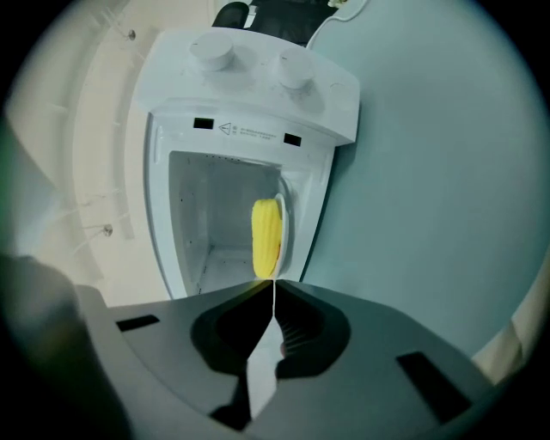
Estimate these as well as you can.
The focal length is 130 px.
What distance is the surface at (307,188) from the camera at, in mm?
That's 174 millimeters.

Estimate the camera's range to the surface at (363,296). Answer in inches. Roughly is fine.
The depth is 5 inches.

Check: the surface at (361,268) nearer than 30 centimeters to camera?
yes

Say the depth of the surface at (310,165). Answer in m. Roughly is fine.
Approximately 0.16 meters.

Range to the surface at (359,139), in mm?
The surface at (359,139) sits about 132 millimeters away.

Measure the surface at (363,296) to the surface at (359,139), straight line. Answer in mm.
Around 189 millimeters.

